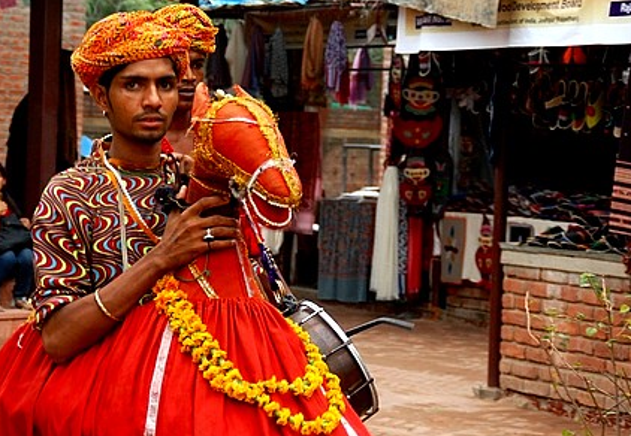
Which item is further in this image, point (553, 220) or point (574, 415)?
point (553, 220)

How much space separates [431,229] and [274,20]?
8.14ft

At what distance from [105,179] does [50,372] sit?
1.47 feet

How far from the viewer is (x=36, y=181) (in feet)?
34.4

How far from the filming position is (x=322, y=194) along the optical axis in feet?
48.0

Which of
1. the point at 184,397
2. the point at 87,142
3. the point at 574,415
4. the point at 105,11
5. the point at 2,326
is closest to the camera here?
the point at 184,397

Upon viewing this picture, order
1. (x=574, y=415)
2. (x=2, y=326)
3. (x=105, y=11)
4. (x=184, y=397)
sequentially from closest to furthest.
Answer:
(x=184, y=397), (x=574, y=415), (x=2, y=326), (x=105, y=11)

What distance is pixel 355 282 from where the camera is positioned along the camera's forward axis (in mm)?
13661

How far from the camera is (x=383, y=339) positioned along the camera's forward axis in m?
11.9

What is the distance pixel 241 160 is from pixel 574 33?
16.8 ft

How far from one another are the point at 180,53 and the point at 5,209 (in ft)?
24.2

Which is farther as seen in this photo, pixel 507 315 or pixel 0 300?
pixel 0 300

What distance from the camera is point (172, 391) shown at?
308cm

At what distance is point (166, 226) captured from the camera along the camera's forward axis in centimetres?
324

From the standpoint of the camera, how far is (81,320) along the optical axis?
318 cm

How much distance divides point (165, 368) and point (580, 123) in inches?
313

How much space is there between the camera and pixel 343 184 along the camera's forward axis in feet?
74.2

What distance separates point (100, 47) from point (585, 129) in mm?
7775

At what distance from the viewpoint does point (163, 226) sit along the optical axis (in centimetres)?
335

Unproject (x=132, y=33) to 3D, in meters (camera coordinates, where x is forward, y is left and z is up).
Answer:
(3.32, 0.41, 0.41)

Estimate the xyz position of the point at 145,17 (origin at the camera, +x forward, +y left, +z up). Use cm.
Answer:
(337, 38, 45)

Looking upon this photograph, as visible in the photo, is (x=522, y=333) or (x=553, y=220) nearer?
(x=522, y=333)

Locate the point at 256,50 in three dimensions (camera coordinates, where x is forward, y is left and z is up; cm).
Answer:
(1375, 54, 154)
